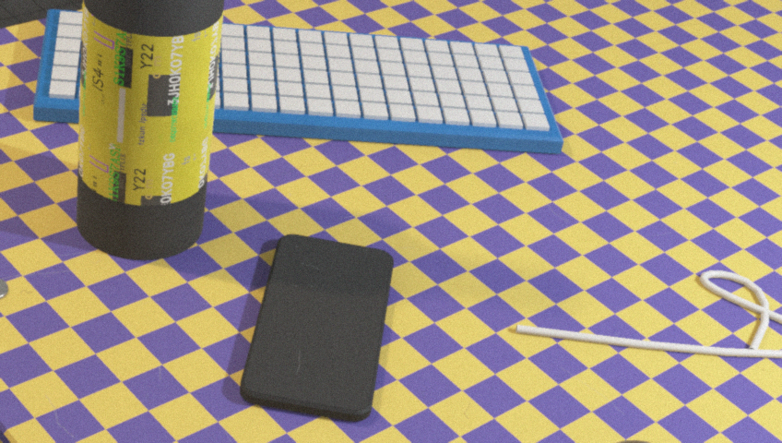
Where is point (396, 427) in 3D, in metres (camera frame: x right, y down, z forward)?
(0.003, 0.109, 0.778)

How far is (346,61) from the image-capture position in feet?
3.439

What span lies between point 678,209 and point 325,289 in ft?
0.901

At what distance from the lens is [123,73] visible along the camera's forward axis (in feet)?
2.577

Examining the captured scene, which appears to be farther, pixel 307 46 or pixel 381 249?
pixel 307 46

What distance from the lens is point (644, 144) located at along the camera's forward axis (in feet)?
3.448

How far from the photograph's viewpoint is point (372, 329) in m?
0.827

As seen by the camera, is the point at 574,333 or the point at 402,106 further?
the point at 402,106

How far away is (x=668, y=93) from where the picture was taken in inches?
43.96

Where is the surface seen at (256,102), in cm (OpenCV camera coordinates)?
(-9.0, -8.0, 98.5)

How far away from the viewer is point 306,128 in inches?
38.73

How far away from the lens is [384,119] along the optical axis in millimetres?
998

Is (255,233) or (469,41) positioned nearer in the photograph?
(255,233)

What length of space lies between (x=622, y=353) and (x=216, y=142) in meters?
0.305

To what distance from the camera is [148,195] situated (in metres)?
0.831

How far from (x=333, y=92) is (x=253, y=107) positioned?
64 millimetres

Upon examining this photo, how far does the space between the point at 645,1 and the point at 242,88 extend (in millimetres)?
410

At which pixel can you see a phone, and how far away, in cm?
(319,329), 82.0 cm
